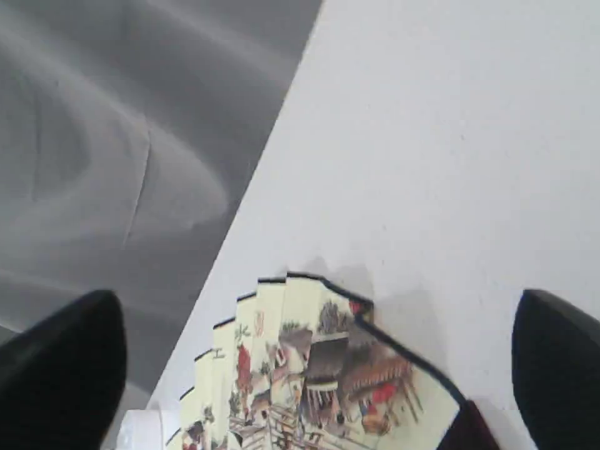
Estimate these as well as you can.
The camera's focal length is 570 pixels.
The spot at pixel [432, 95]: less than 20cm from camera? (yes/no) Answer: No
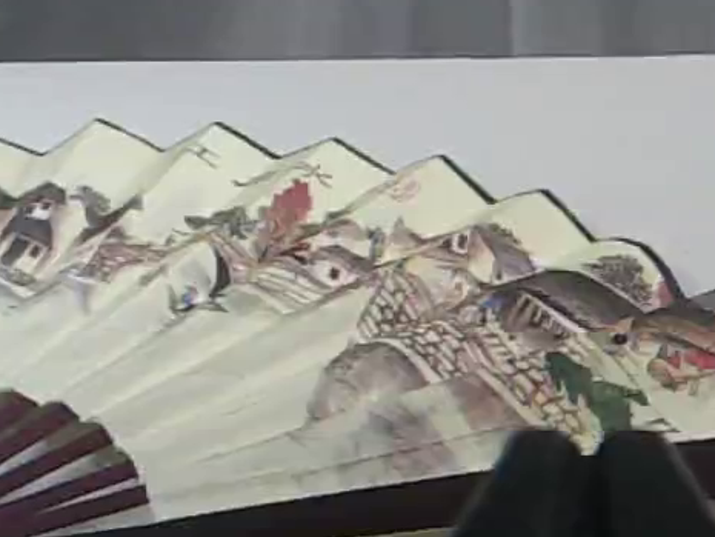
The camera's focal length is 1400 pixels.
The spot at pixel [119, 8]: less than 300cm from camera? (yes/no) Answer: Yes
